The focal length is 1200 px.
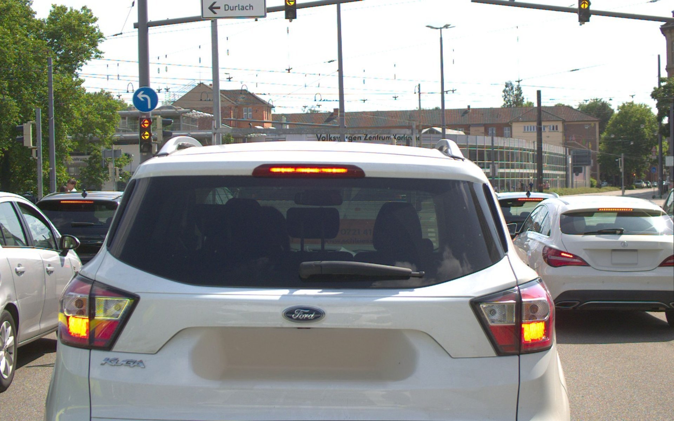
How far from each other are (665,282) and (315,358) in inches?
363

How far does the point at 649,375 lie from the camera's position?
9.96 meters

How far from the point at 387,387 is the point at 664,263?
9.22m

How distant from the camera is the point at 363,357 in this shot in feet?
11.9

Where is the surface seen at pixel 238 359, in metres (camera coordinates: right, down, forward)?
(-0.29, 0.46, 3.60)

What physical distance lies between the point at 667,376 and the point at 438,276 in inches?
267

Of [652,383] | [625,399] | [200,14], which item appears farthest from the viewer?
[200,14]

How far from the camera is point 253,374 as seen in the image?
12.2 feet

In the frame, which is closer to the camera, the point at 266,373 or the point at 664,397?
the point at 266,373

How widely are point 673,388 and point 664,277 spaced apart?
10.3 feet

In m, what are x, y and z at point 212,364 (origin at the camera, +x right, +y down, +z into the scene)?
(-0.35, 0.44, 3.40)

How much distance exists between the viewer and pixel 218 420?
141 inches

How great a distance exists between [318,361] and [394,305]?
0.95 feet

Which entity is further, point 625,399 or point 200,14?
point 200,14

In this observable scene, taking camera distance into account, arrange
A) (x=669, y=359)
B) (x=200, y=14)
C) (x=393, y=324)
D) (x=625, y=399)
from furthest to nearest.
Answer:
(x=200, y=14)
(x=669, y=359)
(x=625, y=399)
(x=393, y=324)

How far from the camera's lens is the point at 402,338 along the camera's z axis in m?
3.58

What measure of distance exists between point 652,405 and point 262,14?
20.5 meters

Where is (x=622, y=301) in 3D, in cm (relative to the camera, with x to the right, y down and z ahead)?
(292, 96, 1218)

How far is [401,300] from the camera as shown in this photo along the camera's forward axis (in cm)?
362

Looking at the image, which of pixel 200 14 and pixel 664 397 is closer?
pixel 664 397

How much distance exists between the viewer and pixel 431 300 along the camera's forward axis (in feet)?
11.7

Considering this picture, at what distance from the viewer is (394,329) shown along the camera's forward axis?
11.6 feet

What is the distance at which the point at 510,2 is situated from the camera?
28.2 metres
